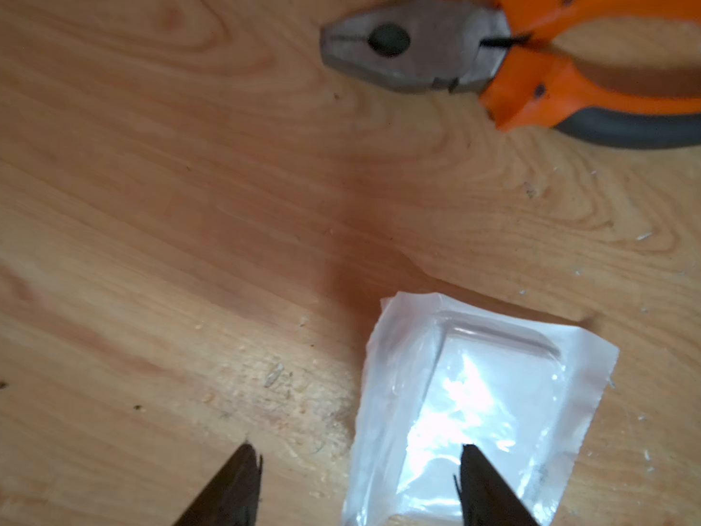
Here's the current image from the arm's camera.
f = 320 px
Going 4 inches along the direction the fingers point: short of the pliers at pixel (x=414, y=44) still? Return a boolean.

false

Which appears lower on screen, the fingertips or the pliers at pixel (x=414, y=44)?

the fingertips

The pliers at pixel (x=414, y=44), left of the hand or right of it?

right

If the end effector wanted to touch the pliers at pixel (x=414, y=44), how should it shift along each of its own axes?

0.7 inches right; 4.1 inches up; 2.3 inches forward

